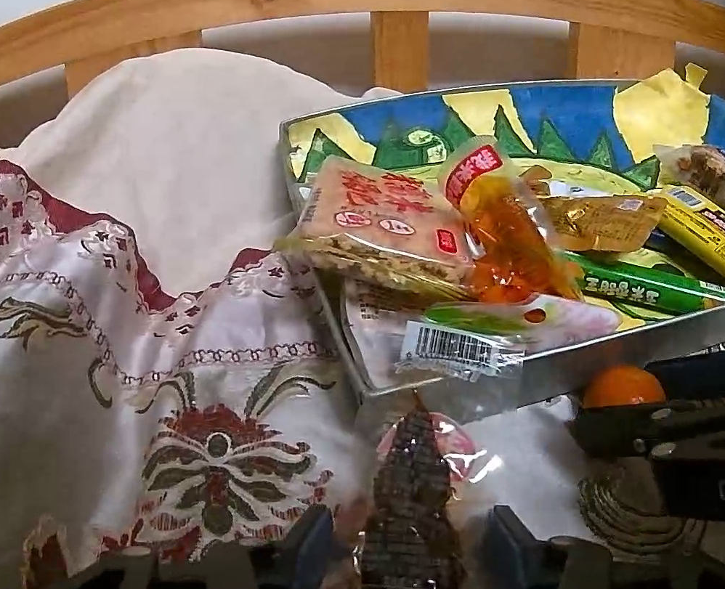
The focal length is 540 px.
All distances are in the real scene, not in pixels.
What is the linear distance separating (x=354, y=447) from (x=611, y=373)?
0.337ft

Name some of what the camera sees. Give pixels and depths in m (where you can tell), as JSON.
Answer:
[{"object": "metal tray", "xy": [694, 338], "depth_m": 0.205}, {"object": "white pillow", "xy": [150, 161], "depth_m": 0.325}, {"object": "rice cracker pack", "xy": [382, 225], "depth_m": 0.225}, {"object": "clear packet", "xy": [411, 537]}, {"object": "orange jelly bag", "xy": [508, 232], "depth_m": 0.226}]

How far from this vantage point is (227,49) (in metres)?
0.409

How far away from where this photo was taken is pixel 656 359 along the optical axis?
202 mm

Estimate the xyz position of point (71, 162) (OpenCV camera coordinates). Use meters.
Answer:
(-0.176, -0.087, 0.288)

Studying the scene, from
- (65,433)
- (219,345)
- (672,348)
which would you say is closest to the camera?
(65,433)

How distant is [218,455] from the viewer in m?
0.186

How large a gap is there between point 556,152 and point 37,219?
33.5 cm

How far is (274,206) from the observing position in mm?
343

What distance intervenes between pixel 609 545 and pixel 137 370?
0.693 ft

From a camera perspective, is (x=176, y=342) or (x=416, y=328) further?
(x=176, y=342)

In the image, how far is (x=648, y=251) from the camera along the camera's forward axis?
10.86 inches

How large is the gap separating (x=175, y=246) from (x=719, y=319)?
0.297m

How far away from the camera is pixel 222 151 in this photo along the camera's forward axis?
34.7cm

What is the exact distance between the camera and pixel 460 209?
23.6 cm

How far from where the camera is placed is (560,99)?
38.8cm

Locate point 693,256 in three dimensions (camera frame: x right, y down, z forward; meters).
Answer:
(0.182, -0.028, 0.260)

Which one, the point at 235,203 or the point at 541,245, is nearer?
the point at 541,245
